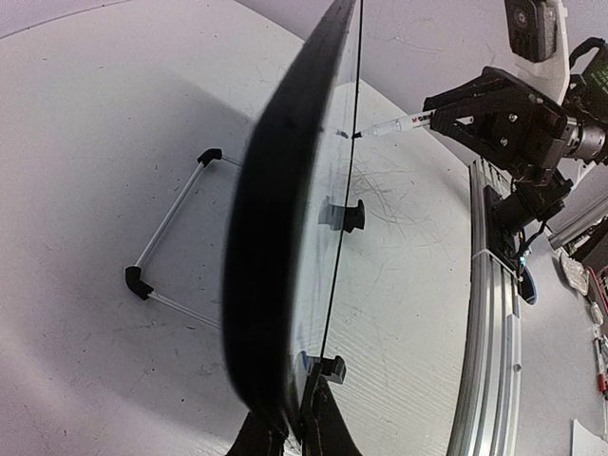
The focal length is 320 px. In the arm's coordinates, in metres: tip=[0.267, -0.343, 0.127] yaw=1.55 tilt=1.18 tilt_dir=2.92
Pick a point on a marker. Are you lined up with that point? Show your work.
Marker: at (408, 123)
Where the gripper would land, going straight down: (214, 412)
Error right in the picture ≈ 0.078 m
Error up in the picture ≈ 0.172 m
Picture right, in the arm's axes = (cos(yaw), sin(yaw)) = (cos(1.55), sin(1.55)) = (0.021, 1.000)
Picture up, in the arm's axes = (-sin(yaw), cos(yaw)) = (-1.000, 0.021)
Move = error right · picture right + error up · picture up = 0.078 · (0.021, 1.000) + 0.172 · (-1.000, 0.021) = (-0.170, 0.082) m
Target = tip + move = (0.267, -0.343) + (-0.170, 0.082) = (0.097, -0.261) m
Distance to move = √((-0.170)² + 0.082²) = 0.189 m
Lined up (within 0.02 m)? 0.189 ≥ 0.02, so no
